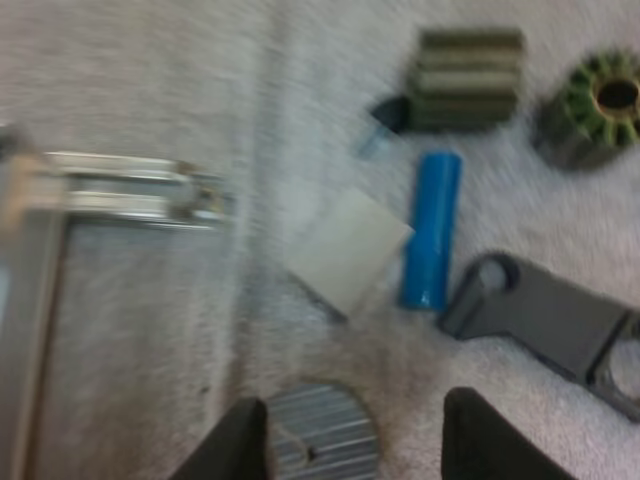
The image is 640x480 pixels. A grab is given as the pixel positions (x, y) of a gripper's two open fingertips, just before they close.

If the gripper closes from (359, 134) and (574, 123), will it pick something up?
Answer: No

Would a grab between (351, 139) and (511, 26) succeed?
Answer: Yes

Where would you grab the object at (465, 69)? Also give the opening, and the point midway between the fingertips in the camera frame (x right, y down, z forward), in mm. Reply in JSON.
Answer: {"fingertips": [[459, 172], [464, 17]], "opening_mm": 71, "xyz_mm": [55, -67, 260]}

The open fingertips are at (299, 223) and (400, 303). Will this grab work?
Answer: Yes

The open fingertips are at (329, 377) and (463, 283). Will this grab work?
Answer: No

